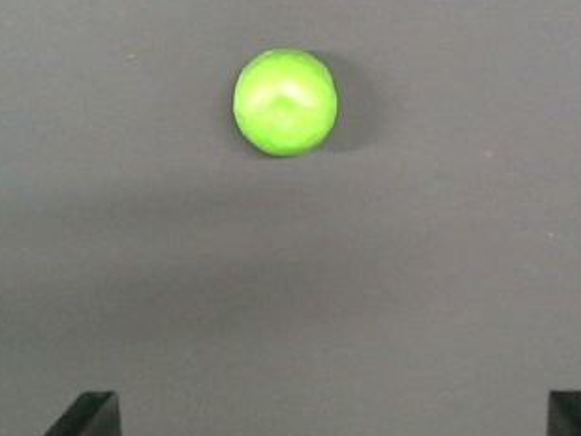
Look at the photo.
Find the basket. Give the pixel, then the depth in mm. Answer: I can't find the basket in this picture.
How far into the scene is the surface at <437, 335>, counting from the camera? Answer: Roughly 630 mm.
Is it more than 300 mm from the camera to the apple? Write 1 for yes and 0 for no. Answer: 1
